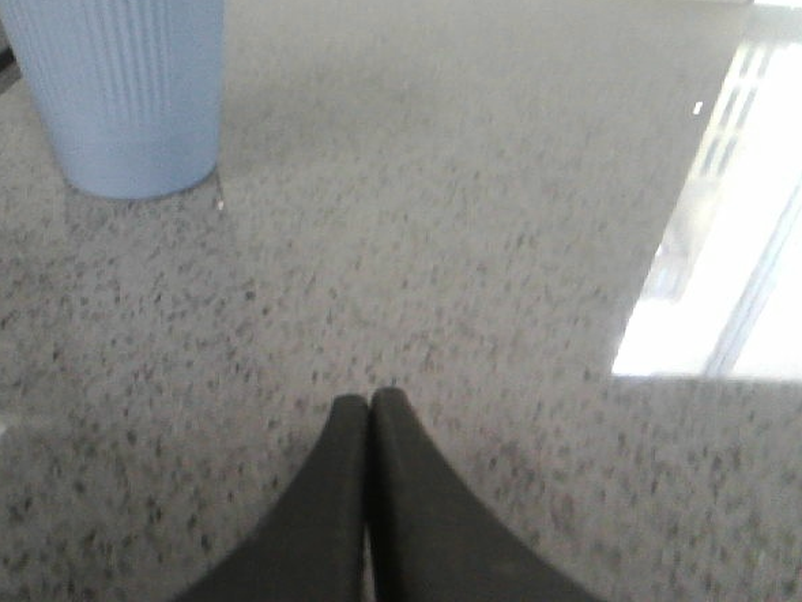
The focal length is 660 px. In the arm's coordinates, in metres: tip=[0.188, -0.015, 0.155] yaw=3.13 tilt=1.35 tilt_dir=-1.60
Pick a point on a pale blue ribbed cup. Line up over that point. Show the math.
Pale blue ribbed cup: at (110, 63)
Where the gripper would land: (368, 563)
Error right in the picture ≈ -0.079 m
Error up in the picture ≈ 0.126 m
Picture right, in the arm's axes = (cos(yaw), sin(yaw)) = (cos(3.13), sin(3.13)) = (-1.000, 0.012)
Picture up, in the arm's axes = (-sin(yaw), cos(yaw)) = (-0.012, -1.000)
Move = error right × picture right + error up × picture up = -0.079 × (-1.000, 0.012) + 0.126 × (-0.012, -1.000) = (0.077, -0.127) m
New position = tip + move = (0.188, -0.015) + (0.077, -0.127) = (0.265, -0.142) m
Length of the move = √(0.077² + (-0.127)²) = 0.149 m
Lined up before the move (within 0.02 m)? 0.149 ≥ 0.02, so no
